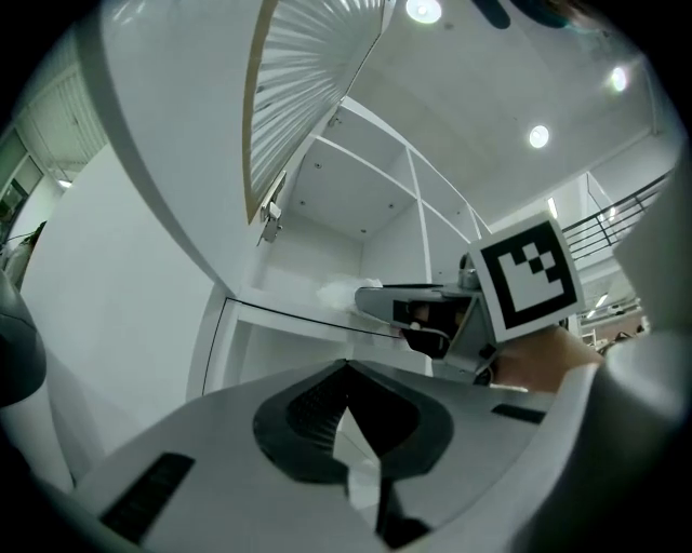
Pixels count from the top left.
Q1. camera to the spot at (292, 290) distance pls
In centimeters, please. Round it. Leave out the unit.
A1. 41

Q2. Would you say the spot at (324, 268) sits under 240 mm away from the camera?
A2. no

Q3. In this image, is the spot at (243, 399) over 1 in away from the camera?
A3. yes

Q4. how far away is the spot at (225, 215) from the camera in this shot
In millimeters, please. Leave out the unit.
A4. 69

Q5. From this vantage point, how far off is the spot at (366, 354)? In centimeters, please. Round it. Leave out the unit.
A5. 37

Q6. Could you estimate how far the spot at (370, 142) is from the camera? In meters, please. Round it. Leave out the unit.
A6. 0.50

